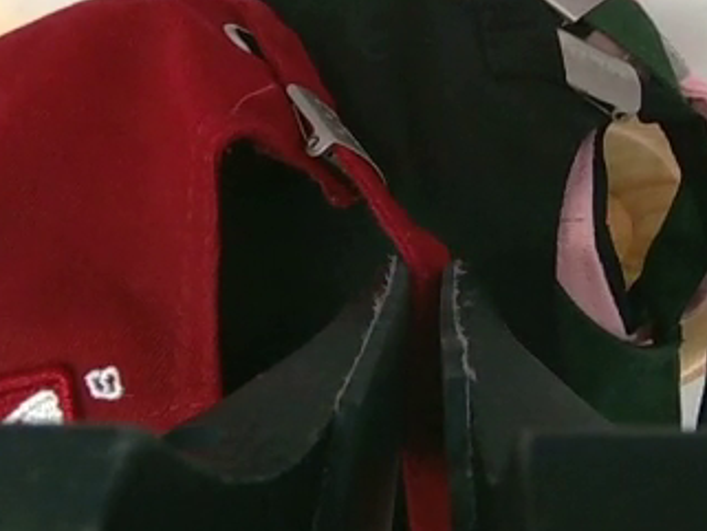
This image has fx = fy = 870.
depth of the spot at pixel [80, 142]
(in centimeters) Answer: 16.9
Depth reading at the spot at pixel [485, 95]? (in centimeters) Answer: 17.5
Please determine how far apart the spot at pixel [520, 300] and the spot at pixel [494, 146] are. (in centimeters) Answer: 3.2
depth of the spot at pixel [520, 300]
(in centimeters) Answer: 17.4
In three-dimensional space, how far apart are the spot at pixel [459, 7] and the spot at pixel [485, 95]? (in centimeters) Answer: 2.3
